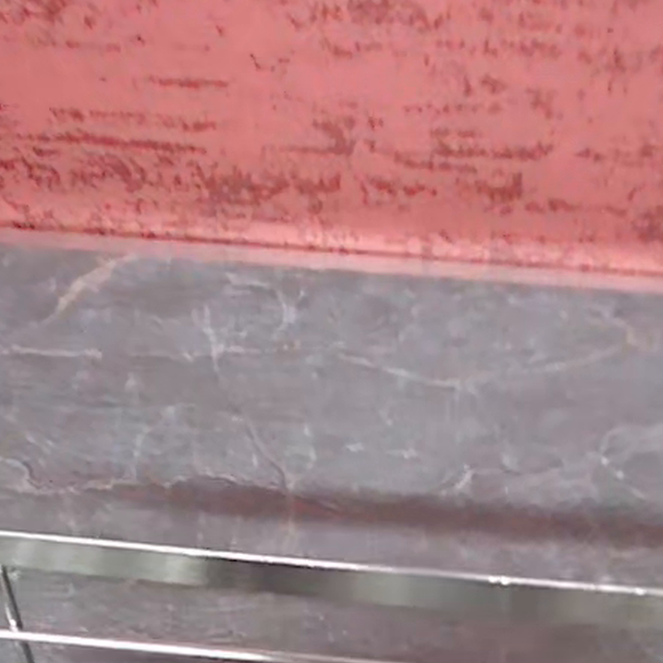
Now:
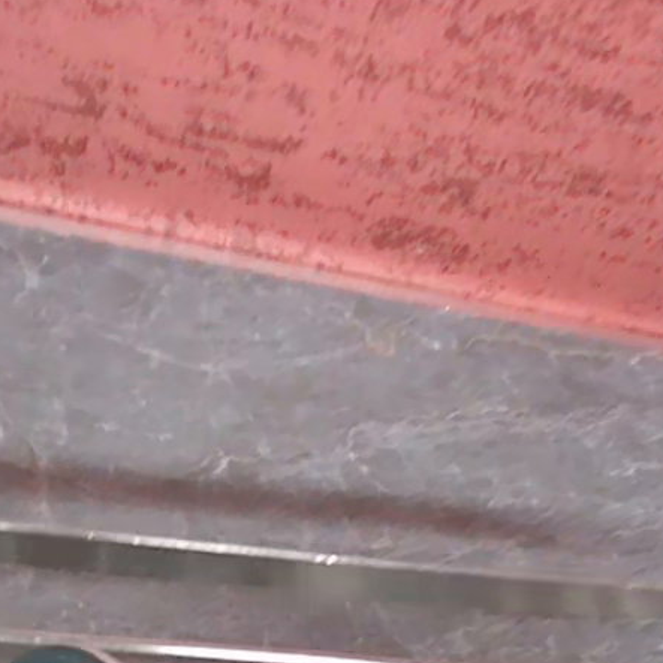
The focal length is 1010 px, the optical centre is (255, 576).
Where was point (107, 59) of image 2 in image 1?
[351, 98]
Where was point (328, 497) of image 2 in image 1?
[577, 505]
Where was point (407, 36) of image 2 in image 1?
[655, 20]
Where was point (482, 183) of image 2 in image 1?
out of view
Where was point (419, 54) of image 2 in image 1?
out of view
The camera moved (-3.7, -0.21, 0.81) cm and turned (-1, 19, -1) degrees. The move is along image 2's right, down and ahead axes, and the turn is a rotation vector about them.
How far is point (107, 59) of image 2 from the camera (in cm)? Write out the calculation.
Same point in image 1: (351, 98)
Lens distortion: small, but non-square pixels can throw off triangulation
Depth by eye ≈ 41.1 cm
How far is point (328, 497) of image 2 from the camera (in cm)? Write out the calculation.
Same point in image 1: (577, 505)
Lens distortion: small
Without the rotation = (577, 505) rotated by (1, -19, 1) degrees = (233, 493)
Parallax in x = 233 - 328 = -95 px
Pixels from centre = 233 - 255 = -22 px
Depth = (focal length × move right - pixels from centre × move ahead) / parallax = (1010 × (-3.7) - (-22) × 0.81) / (-95) = (-3737 - (-17.82)) / (-95) = -3719.18 / (-95) = 39.1 cm
